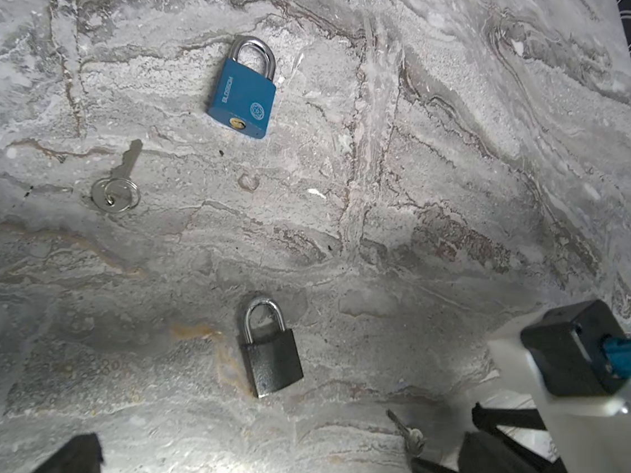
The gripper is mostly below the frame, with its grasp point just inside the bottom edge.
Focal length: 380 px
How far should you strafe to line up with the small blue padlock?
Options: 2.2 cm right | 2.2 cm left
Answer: 2.2 cm left
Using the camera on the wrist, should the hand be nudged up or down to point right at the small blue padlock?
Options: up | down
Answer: up
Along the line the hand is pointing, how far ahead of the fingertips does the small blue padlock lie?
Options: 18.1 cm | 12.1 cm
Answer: 18.1 cm
